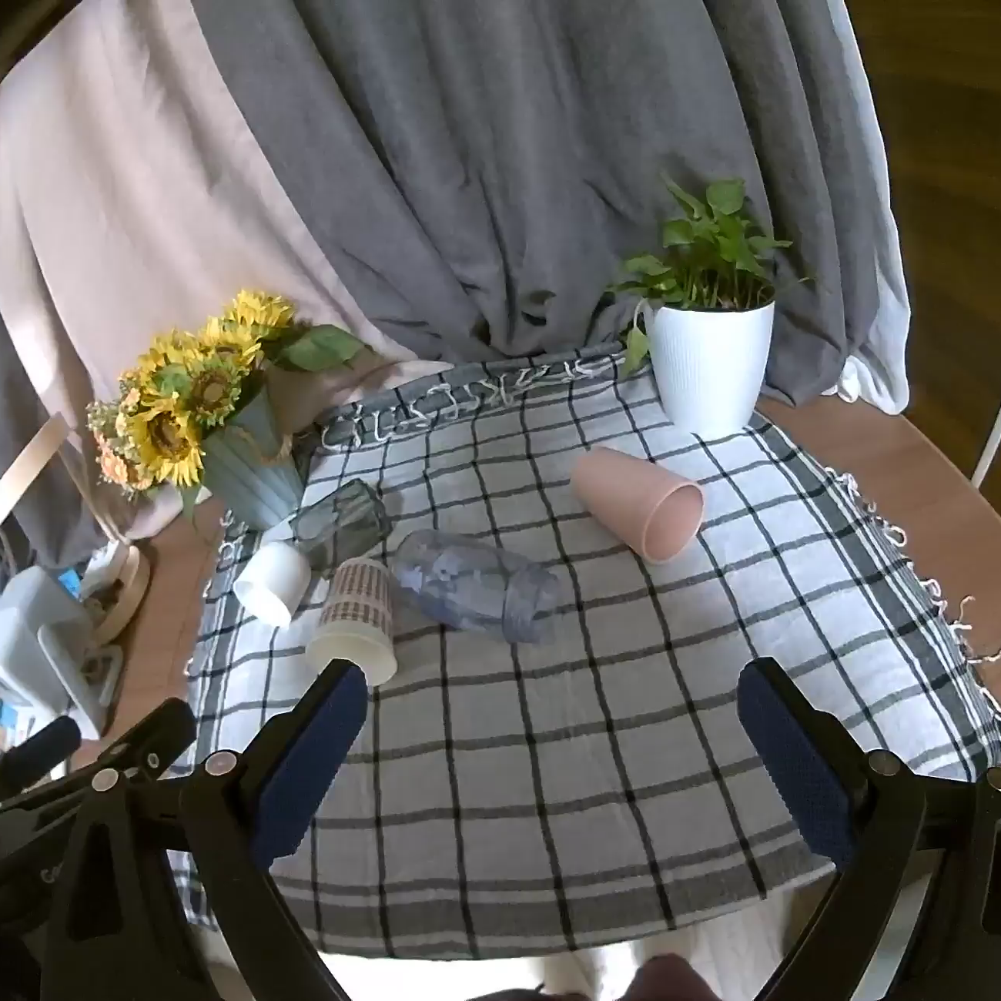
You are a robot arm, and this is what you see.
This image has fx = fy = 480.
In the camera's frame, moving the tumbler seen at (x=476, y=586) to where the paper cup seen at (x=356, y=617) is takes 3.7 inches to the left, 1.0 inches down and 0.0 inches back.
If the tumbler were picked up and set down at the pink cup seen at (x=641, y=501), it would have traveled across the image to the right.
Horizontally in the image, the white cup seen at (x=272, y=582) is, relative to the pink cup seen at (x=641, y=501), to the left.
